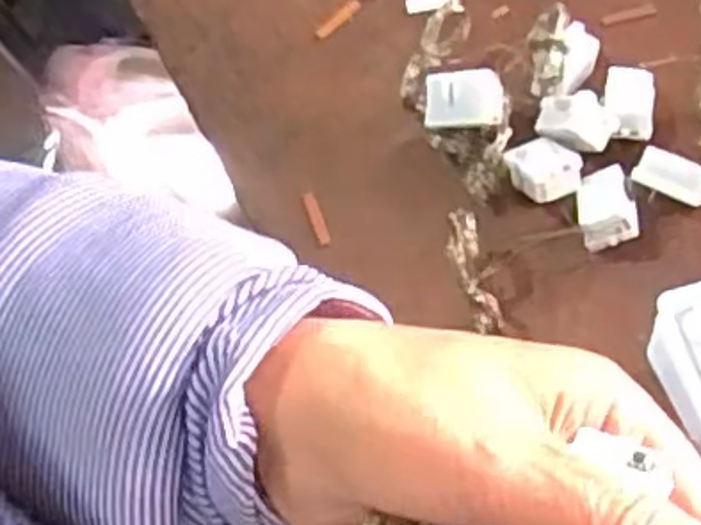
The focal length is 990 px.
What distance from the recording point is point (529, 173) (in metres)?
0.350

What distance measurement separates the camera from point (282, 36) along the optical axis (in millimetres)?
411

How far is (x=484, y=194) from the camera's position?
36.3 cm

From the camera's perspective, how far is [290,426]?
0.804 ft

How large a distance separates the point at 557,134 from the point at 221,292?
0.154 metres

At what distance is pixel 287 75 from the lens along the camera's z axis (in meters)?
0.402

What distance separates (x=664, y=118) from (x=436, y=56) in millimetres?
91

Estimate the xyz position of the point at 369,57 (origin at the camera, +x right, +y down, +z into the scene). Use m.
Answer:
(0.009, -0.080, 0.403)

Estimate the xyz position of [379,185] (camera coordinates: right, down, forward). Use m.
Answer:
(0.012, -0.028, 0.381)

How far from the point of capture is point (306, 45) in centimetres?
40.9

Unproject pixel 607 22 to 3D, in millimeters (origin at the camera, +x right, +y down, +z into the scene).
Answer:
(105, -98, 400)

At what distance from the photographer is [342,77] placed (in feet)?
1.309

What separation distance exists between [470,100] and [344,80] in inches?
2.37

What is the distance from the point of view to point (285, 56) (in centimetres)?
40.8

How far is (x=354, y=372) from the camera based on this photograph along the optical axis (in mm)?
240
